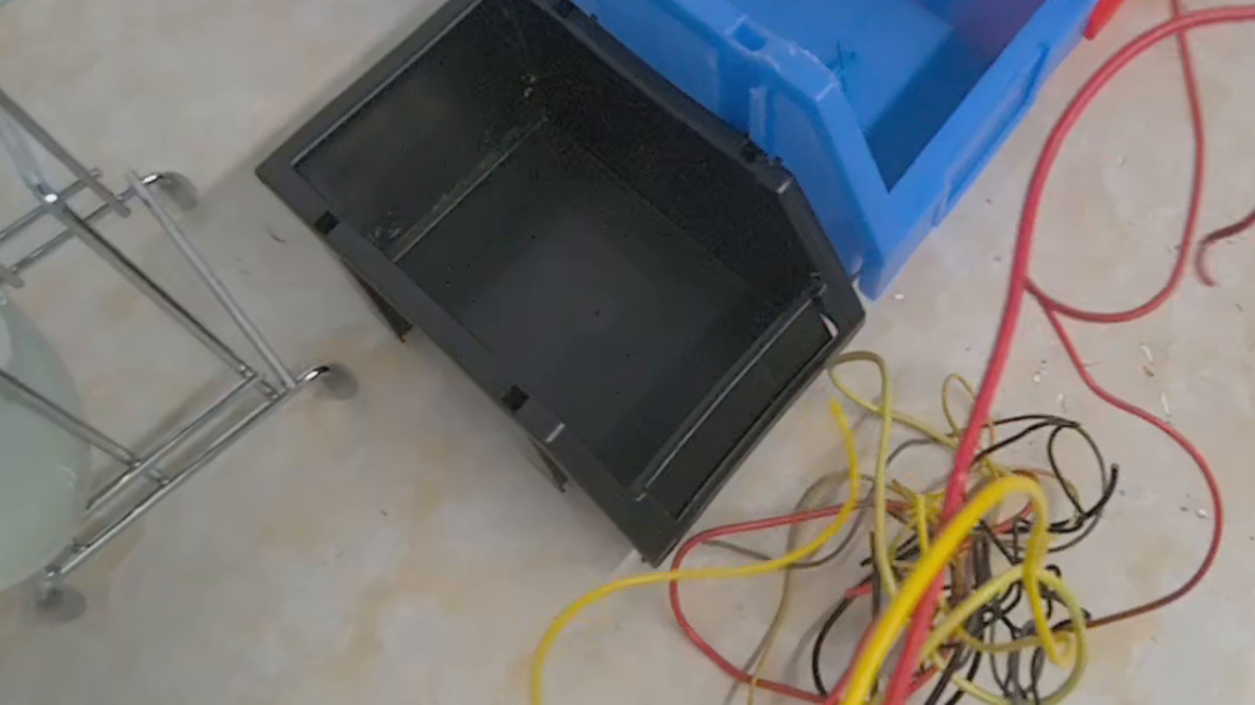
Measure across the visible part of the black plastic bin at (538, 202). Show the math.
Actual span: about 18.1 cm
Opposite edges: (392, 53), (773, 419)
Apparent span = sqrt((773 - 392)^2 + (419 - 53)^2) = 528 px
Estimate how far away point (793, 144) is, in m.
0.33
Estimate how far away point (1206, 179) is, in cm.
42.4
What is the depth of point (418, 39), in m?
0.35
